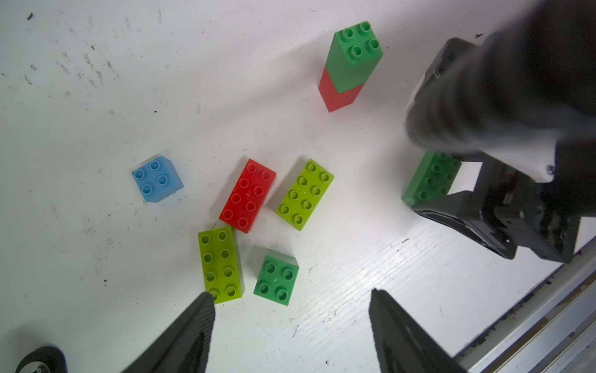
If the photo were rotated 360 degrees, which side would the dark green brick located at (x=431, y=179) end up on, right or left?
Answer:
Right
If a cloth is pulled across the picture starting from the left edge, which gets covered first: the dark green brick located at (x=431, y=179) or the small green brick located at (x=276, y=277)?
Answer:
The small green brick
